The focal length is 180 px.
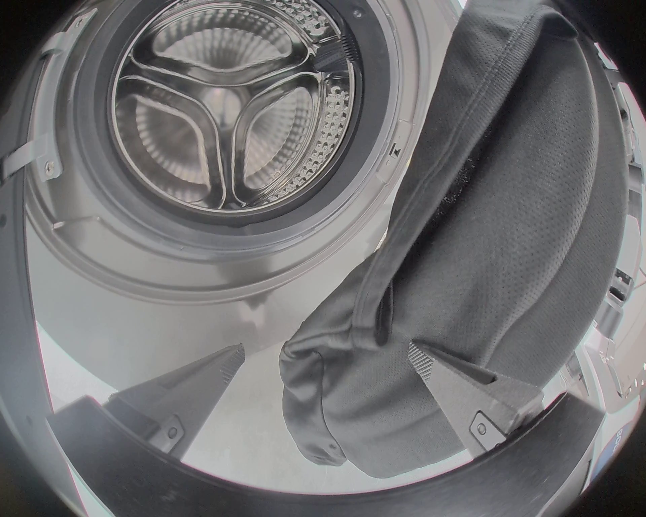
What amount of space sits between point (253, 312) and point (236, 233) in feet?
0.443

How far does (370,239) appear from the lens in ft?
1.141

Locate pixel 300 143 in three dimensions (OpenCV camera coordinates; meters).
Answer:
(-0.060, -0.315, 0.423)

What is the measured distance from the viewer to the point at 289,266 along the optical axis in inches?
9.67

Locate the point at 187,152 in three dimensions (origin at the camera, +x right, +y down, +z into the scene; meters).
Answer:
(-0.286, -0.226, 0.278)

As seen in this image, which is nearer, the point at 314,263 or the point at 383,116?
the point at 383,116

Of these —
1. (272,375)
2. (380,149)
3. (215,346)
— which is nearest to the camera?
(380,149)

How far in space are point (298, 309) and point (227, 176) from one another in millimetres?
352

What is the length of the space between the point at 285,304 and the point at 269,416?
0.246 metres

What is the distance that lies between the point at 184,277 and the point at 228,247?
5.8 centimetres

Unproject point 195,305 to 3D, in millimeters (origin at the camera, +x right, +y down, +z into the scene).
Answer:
(-149, 55, 175)

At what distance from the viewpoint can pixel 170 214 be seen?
0.136 m

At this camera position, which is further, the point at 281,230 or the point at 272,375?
the point at 272,375

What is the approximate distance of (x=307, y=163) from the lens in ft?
1.431

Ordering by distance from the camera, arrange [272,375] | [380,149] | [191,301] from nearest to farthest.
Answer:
[191,301], [380,149], [272,375]

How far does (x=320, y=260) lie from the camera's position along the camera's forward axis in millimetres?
284

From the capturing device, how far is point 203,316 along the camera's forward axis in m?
0.194

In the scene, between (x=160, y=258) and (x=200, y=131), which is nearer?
(x=160, y=258)

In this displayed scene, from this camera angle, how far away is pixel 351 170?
0.753 ft

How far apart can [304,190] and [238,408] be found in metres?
0.433

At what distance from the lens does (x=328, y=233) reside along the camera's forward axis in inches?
10.14

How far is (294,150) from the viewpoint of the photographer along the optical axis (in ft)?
1.404
